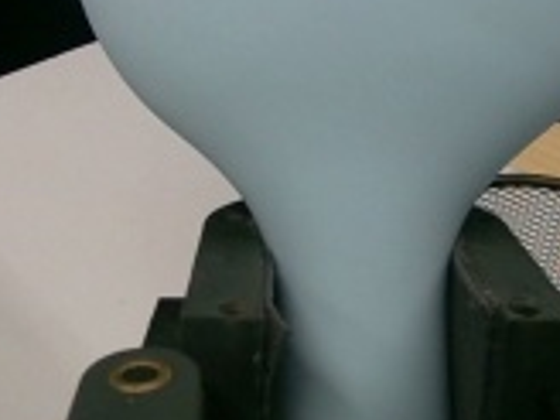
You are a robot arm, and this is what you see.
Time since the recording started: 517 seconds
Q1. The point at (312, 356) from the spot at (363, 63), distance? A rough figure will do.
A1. 3 centimetres

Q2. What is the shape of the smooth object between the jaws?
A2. Wide at the top, narrowing downward

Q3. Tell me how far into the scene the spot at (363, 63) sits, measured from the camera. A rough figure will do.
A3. 8 centimetres

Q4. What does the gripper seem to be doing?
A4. Gripping or holding an object

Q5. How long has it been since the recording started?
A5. It has been 517 seconds since the recording started.

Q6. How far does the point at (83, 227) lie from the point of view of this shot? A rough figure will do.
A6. 40 centimetres

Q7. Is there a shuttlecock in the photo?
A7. No, there isn't

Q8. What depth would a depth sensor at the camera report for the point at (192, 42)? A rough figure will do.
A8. 8 centimetres

